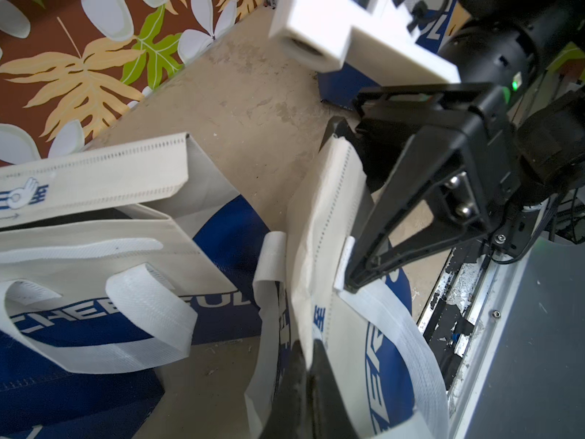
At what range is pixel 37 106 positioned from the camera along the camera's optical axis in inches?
19.99

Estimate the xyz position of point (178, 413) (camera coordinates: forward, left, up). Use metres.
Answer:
(0.323, 0.140, -0.228)

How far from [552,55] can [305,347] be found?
201mm

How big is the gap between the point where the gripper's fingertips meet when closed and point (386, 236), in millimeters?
63

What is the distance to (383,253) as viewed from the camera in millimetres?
132

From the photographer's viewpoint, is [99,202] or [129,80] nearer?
[99,202]

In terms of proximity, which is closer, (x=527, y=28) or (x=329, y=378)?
(x=329, y=378)

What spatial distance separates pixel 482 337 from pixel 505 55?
310 millimetres

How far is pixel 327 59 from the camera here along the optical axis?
11.7 cm

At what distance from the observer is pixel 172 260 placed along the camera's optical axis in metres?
0.15

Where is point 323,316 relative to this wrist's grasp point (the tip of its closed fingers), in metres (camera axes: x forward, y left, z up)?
(0.020, -0.008, 0.006)

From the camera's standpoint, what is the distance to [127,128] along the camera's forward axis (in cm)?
56.9

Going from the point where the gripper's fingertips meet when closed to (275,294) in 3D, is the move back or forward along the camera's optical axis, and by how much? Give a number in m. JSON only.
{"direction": "forward", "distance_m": 0.048}

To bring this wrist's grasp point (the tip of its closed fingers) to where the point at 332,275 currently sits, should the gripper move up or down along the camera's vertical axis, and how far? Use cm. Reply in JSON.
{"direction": "up", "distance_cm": 2.3}

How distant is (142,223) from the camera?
123mm

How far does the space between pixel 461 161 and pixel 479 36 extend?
89mm

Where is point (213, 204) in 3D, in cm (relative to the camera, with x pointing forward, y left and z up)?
(19.2, 5.9, 1.1)

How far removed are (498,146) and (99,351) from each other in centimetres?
29.8

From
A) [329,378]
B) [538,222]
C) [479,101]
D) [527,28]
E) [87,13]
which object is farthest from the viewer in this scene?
[87,13]

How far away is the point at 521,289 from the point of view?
0.31 metres

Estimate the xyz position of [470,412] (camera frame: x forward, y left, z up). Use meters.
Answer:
(0.270, -0.204, -0.207)

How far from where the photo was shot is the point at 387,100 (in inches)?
5.86

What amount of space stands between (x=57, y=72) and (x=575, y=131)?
819mm

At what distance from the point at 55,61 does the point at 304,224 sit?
0.66m

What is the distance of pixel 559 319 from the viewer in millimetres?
291

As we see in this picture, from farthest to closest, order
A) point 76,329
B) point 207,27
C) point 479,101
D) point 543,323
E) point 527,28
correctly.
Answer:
1. point 207,27
2. point 543,323
3. point 76,329
4. point 527,28
5. point 479,101

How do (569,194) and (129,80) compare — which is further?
(129,80)
